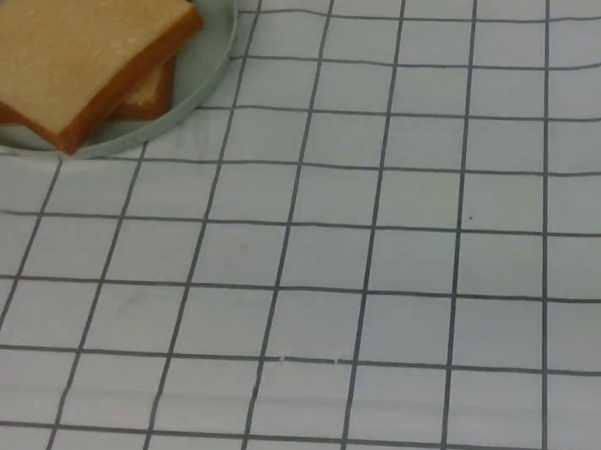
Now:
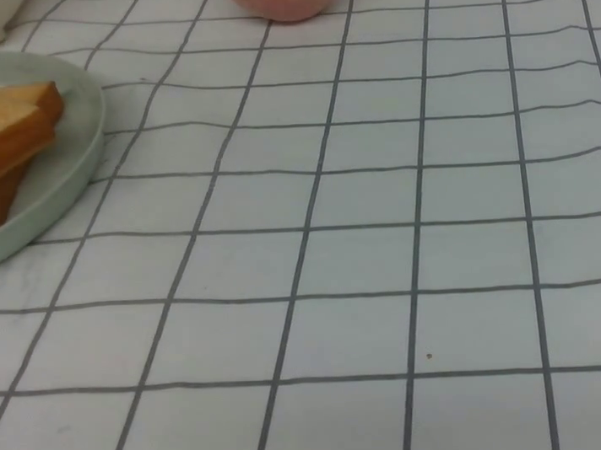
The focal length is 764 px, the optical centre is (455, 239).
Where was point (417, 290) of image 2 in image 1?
[464, 170]
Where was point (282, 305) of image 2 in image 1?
[374, 173]
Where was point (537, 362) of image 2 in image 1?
[539, 228]
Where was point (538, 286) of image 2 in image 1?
[546, 174]
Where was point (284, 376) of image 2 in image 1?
[378, 224]
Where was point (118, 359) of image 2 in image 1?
[271, 203]
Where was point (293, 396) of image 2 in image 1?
[384, 237]
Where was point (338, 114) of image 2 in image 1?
[409, 9]
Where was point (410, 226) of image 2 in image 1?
[461, 118]
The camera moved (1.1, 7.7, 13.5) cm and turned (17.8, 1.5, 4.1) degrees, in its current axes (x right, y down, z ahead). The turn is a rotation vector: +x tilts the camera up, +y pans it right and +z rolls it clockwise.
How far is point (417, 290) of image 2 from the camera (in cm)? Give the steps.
Match in image 1: (464, 170)
Lens distortion: small
Corrected for the turn = (464, 170) rotated by (-17.8, -1.5, -4.1) degrees = (447, 410)
Disparity in y = 410 - 290 = 120 px
Pixels from centre = 410 - 239 = 171 px
Depth = (focal length × move down - pixels from centre × move ahead) / disparity = (764 × 7.7 - 171 × 13.5) / 120 = (5882.8 - 2308.5) / 120 = 3574.3 / 120 = 29.8 cm
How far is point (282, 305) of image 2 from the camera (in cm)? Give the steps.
Match in image 1: (374, 173)
Lens distortion: small
Corrected for the turn = (374, 173) rotated by (-17.8, -1.5, -4.1) degrees = (356, 420)
Disparity in y = 420 - 305 = 115 px
Pixels from centre = 420 - 239 = 181 px
Depth = (focal length × move down - pixels from centre × move ahead) / disparity = (764 × 7.7 - 181 × 13.5) / 115 = (5882.8 - 2443.5) / 115 = 3439.3 / 115 = 29.9 cm
